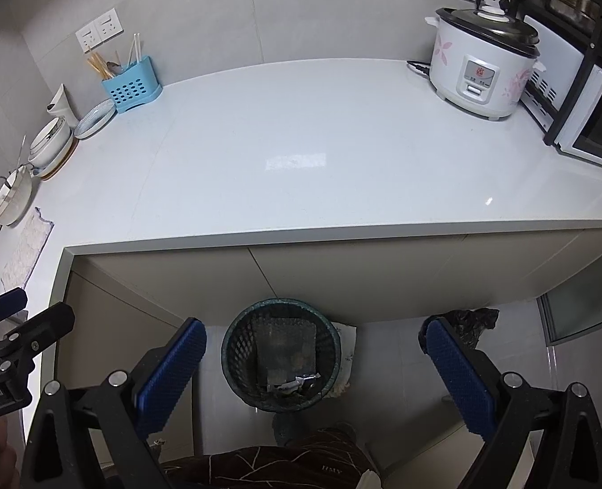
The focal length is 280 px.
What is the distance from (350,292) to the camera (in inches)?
26.87

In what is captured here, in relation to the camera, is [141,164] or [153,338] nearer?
[141,164]

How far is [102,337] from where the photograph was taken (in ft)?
1.78

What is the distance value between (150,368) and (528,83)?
87.1cm

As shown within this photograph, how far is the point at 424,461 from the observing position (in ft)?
1.55

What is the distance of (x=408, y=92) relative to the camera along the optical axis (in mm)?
527

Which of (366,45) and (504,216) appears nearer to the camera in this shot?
(504,216)

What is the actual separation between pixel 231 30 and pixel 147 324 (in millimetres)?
891

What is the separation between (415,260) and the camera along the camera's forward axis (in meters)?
0.51

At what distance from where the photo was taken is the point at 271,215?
39.4cm

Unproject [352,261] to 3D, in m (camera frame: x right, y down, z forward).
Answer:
(0.098, 0.032, 0.514)

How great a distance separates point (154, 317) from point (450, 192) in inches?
35.23

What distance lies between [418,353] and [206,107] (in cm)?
116.1

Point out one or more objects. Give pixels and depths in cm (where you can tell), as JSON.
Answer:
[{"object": "white countertop", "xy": [312, 151], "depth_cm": 44.8}, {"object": "rice cooker", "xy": [482, 71], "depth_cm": 36.4}, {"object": "dark mesh waste basket", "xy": [282, 354]}, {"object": "blue utensil holder", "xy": [132, 84], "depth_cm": 57.4}, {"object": "black bag", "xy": [468, 321], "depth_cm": 90.2}]

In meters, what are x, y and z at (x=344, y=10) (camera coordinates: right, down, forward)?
(0.095, -0.586, 0.493)

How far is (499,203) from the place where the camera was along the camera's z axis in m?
0.37

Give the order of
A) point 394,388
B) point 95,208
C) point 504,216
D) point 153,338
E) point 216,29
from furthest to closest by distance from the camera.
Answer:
point 394,388 > point 153,338 > point 216,29 > point 95,208 > point 504,216

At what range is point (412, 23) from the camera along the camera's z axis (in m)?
0.50
